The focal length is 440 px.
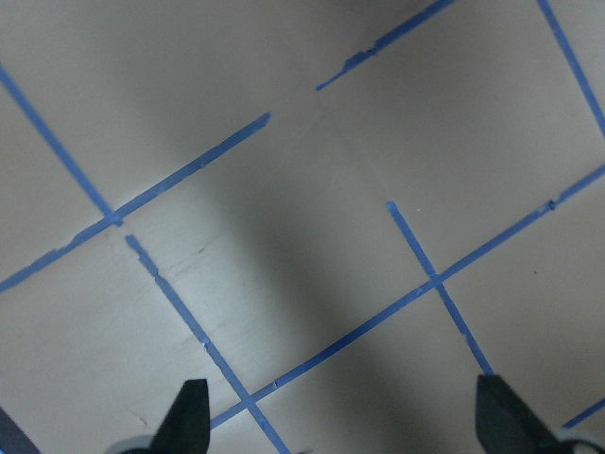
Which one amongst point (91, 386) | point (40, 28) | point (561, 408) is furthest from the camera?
point (561, 408)

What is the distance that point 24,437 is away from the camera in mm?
448

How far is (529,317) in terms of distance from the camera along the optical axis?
495 millimetres

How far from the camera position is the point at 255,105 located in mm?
425

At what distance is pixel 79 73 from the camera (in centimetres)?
40.2

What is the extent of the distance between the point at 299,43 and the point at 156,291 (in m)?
0.281

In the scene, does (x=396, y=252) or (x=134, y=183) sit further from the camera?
(x=396, y=252)

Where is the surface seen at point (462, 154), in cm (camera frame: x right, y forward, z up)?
(16.4, 45.8, 7.7)

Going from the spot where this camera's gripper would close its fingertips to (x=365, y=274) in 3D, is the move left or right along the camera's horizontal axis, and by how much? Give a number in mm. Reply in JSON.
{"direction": "right", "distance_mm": 51}

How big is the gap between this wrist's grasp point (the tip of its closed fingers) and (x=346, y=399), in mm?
351

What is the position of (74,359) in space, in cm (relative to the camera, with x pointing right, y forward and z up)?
(-23.3, 44.2, -13.3)

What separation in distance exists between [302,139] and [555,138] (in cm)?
27.2

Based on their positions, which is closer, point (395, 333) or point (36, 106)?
point (36, 106)

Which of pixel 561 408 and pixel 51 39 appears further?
pixel 561 408

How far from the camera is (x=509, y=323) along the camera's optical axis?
0.494 meters

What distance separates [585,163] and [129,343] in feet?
1.705

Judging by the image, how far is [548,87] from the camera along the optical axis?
1.504 ft

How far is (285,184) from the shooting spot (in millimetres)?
440

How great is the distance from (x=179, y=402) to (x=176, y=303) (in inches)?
13.09

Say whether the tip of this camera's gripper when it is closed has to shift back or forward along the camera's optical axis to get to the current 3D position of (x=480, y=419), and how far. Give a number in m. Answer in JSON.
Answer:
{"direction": "back", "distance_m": 0.019}

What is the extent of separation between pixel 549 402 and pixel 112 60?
59.9 centimetres

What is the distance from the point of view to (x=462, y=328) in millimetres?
488

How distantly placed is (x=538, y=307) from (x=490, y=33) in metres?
0.301

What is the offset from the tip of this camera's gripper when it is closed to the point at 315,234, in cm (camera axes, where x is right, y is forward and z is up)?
(-0.2, 29.1, 5.2)

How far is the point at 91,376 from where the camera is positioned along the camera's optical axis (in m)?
0.447

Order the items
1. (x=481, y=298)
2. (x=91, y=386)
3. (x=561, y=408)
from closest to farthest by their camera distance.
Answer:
1. (x=91, y=386)
2. (x=481, y=298)
3. (x=561, y=408)

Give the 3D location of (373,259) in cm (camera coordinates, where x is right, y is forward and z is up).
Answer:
(7.3, 46.3, -3.3)
